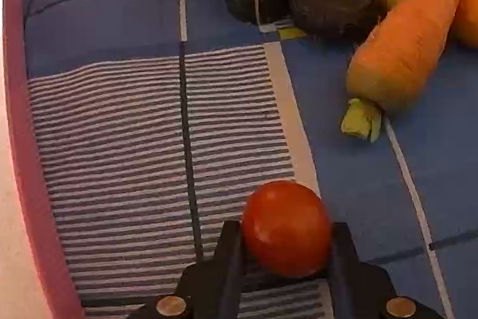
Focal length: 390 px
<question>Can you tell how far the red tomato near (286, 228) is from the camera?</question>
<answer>108 mm.</answer>
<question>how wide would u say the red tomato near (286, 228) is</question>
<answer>27 mm.</answer>
